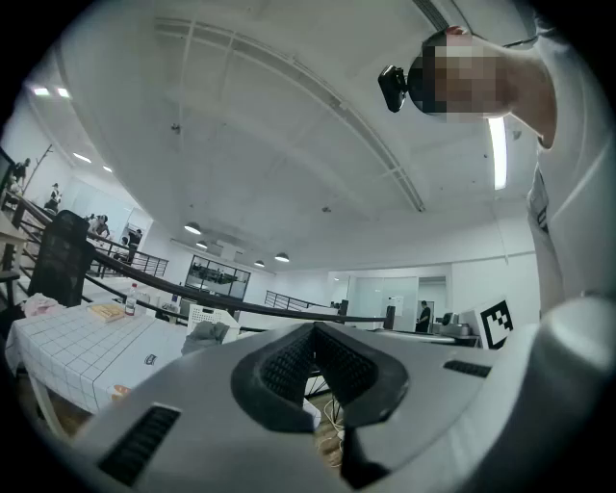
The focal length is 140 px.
The distance from the camera to the basket at (208, 315) is 0.79 m.
Of the surface at (197, 148) and the clothes at (204, 334), the one sitting further away is the surface at (197, 148).
The distance between the lens and the surface at (181, 198) is 3.99 m.
From where the picture was taken, the surface at (344, 308) is about 3.67 m away.
The distance between the lens and the surface at (257, 236) is 6.04 m.
By my estimate, the surface at (304, 305) is 5.15 m from the camera.
